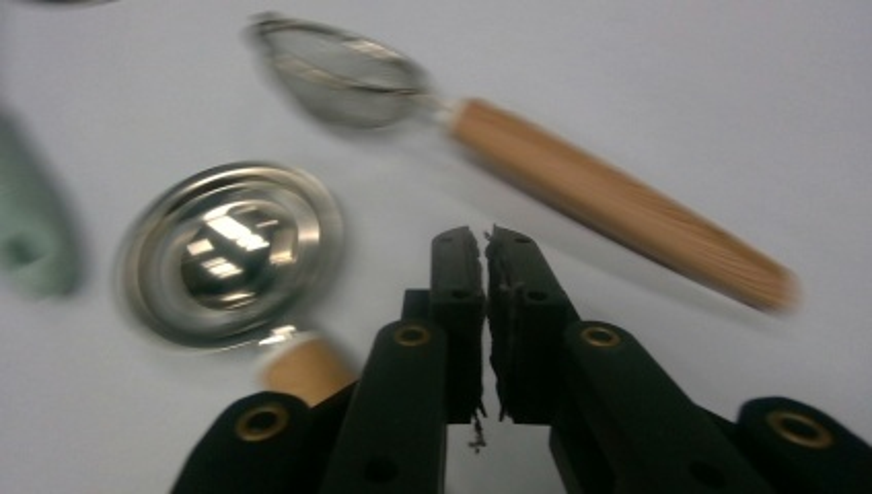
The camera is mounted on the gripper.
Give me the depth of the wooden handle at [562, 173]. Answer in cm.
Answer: 14.6 centimeters
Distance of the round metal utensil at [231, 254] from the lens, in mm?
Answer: 153 millimeters
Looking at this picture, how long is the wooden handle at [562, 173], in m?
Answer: 0.120 meters
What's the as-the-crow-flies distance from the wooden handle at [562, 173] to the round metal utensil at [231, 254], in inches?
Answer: 4.5 inches
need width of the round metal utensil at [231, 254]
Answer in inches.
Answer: 2.9 inches
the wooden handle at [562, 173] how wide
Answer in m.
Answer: 0.020 meters
